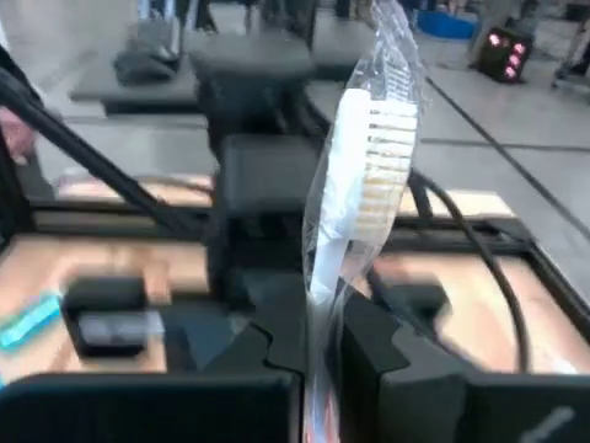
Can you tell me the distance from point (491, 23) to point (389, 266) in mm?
4856

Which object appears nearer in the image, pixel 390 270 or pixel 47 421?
pixel 47 421

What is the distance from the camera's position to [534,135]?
10.719 feet

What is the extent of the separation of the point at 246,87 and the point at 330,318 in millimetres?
148

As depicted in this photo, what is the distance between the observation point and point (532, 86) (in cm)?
434.7

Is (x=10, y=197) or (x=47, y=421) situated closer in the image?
(x=47, y=421)

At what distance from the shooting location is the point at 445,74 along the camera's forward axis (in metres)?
4.41

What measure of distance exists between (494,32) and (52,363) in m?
5.12

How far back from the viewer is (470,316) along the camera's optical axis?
1.637 ft

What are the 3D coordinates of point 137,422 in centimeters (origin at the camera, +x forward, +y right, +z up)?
(3.5, -1.4, -1.8)

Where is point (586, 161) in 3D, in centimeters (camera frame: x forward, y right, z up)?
(298.2, 212.0, 43.4)

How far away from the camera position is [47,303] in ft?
1.38

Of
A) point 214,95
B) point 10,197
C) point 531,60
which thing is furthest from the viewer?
point 531,60

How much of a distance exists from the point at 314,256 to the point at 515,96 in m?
4.68

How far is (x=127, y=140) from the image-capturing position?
2.54 m

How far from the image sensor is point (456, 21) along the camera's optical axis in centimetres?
517.5

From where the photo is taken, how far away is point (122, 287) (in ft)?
0.57

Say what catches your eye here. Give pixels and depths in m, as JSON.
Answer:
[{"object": "wrapped toothbrush", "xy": [355, 185], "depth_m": 0.080}]
